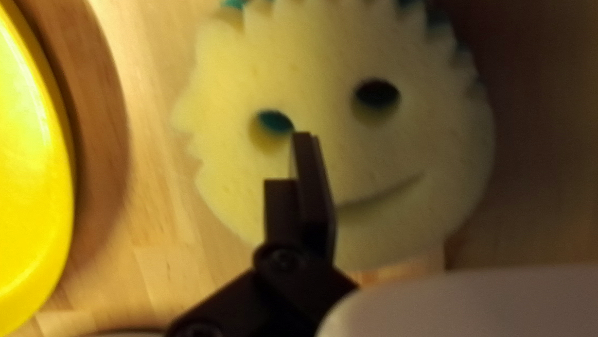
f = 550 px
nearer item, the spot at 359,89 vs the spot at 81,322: the spot at 359,89
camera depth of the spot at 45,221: 9.7 in
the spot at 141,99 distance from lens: 8.5 in
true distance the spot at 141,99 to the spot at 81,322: 5.4 in
